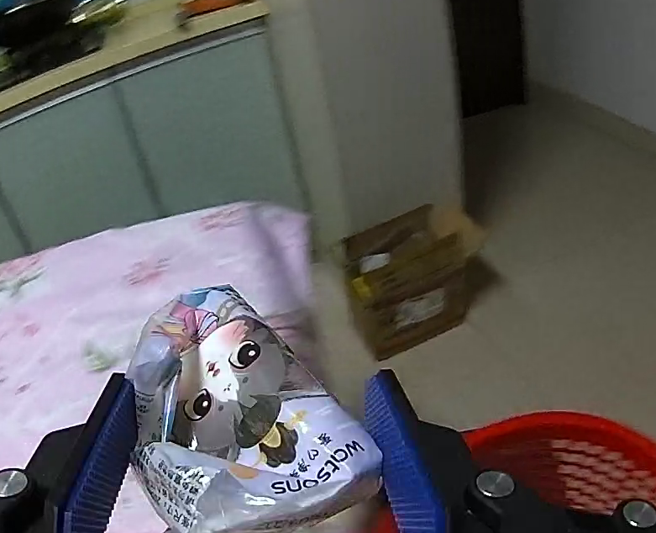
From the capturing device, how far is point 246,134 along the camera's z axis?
125.8cm

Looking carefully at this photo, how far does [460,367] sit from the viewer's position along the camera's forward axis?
116.2 centimetres

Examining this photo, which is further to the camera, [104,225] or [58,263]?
[104,225]

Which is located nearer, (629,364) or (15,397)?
(15,397)

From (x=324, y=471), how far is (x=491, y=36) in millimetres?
2347

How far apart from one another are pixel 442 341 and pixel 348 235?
34.4 cm

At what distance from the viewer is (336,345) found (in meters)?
1.28

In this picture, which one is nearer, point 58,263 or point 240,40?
point 58,263

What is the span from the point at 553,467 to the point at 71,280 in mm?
446

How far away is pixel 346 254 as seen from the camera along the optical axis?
120.1 cm

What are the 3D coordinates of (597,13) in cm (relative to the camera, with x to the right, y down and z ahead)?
(113.0, -99.4, 171.0)

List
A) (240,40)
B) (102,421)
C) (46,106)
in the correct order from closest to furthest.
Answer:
(102,421)
(46,106)
(240,40)

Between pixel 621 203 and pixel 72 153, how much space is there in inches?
65.81

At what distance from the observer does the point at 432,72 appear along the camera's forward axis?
105.9 centimetres

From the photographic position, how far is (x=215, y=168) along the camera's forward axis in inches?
50.04

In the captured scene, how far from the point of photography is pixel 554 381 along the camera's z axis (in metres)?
1.08

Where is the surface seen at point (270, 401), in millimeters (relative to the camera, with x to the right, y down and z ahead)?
(-12, 31, 114)

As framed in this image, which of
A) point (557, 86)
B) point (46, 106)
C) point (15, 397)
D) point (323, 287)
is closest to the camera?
point (15, 397)

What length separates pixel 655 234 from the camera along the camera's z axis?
4.562 feet

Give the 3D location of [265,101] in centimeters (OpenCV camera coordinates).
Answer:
(-14.9, -40.8, 122.9)

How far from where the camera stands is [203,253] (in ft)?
1.54

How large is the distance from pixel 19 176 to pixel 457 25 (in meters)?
1.78

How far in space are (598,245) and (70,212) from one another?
147.8cm
